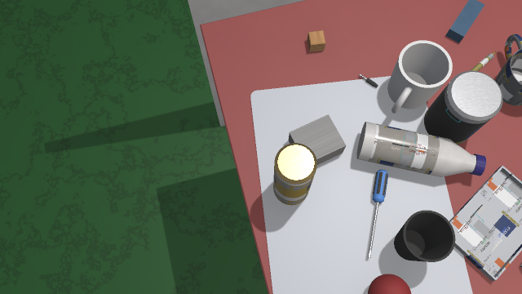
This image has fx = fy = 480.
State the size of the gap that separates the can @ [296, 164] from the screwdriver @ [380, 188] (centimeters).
~9.3 centimeters
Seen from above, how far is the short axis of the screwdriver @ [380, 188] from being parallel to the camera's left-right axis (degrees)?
~15 deg
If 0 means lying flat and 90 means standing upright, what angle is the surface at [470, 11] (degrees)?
~0 deg
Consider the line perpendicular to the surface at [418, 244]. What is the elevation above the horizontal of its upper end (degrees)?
~90 deg
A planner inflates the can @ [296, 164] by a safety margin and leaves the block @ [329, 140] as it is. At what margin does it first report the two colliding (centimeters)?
~0.7 centimeters
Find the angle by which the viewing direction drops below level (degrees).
~71 deg
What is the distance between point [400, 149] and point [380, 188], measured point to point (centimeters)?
~6.5 centimeters
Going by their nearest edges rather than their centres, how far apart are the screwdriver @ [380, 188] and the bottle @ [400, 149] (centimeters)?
~0.7 centimeters
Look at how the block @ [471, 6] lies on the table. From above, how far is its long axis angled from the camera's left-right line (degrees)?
~55 deg
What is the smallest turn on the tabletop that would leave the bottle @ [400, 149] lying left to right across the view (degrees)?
~13 deg
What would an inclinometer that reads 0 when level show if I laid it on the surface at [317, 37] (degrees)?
~0 deg
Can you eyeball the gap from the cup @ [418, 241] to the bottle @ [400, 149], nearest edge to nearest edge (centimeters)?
~7.4 centimeters
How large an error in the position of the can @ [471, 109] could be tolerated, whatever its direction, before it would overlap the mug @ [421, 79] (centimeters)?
~0.5 centimeters
